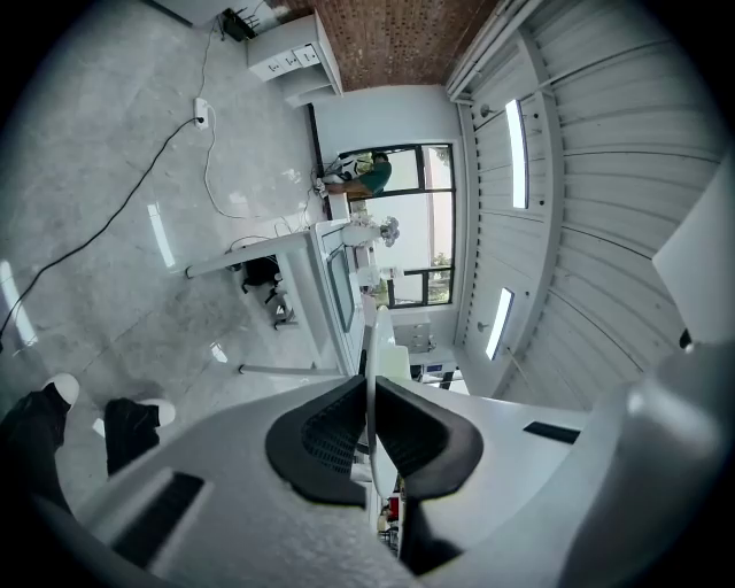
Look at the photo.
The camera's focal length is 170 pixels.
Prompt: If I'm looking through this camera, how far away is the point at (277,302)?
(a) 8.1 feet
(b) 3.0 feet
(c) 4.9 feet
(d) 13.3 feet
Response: (c) 4.9 feet

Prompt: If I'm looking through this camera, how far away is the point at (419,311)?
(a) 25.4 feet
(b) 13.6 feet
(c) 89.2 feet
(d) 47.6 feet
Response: (b) 13.6 feet

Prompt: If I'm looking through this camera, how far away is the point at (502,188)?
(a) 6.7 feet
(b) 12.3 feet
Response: (a) 6.7 feet

